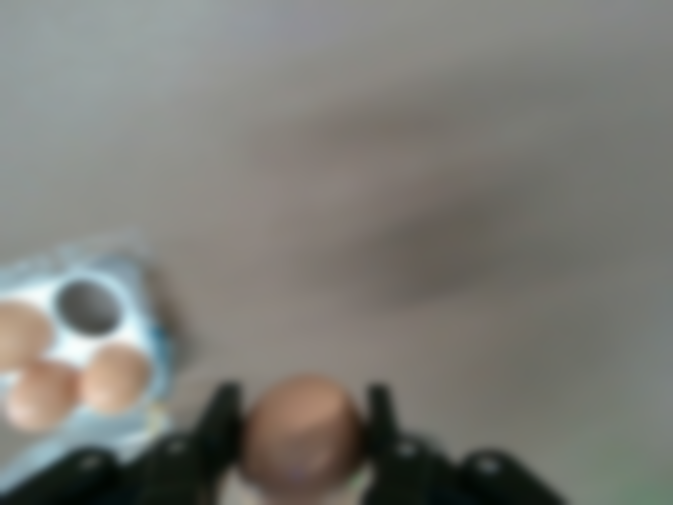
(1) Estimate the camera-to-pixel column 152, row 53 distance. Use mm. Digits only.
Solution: 252
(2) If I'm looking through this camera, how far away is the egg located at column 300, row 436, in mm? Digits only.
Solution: 138
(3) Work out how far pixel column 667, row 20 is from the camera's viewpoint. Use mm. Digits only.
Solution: 269
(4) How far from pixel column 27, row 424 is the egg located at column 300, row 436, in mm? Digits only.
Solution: 217
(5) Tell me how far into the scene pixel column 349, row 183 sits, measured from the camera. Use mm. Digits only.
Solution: 290
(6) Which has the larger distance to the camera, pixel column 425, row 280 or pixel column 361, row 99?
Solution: pixel column 425, row 280
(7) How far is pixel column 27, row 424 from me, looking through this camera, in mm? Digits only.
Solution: 265
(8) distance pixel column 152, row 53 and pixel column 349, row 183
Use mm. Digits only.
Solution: 137
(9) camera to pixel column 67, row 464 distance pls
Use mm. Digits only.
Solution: 107
